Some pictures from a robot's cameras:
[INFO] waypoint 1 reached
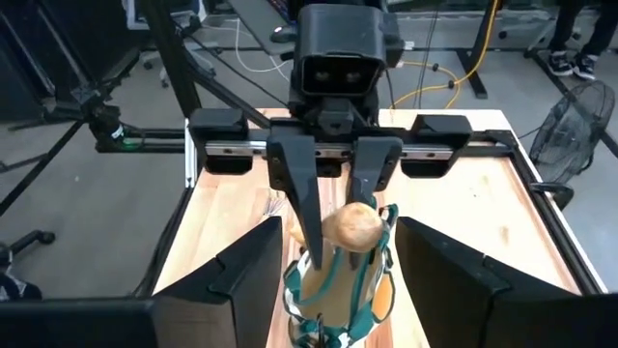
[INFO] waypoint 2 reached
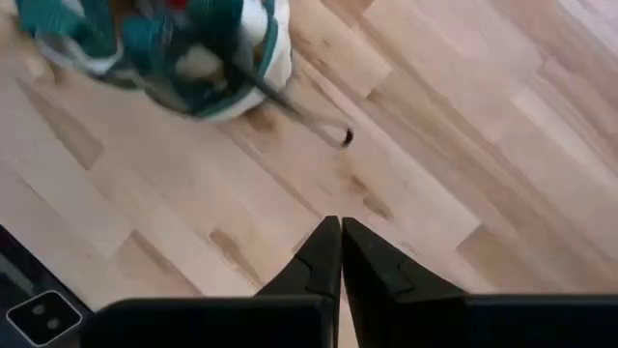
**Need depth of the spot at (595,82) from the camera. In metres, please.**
0.246

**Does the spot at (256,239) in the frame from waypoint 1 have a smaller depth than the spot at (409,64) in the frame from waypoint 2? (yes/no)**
Yes

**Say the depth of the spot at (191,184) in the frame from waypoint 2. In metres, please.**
0.284

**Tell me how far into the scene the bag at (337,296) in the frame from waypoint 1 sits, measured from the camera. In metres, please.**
0.364

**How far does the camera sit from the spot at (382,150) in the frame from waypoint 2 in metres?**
0.266

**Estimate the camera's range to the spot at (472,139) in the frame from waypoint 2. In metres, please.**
0.258

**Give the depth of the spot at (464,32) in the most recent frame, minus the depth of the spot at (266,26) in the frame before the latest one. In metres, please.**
-0.858

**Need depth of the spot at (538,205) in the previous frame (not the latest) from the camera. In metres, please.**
0.628

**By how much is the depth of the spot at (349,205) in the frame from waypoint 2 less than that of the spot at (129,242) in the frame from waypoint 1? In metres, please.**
1.303

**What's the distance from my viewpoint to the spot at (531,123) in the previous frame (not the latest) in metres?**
2.103

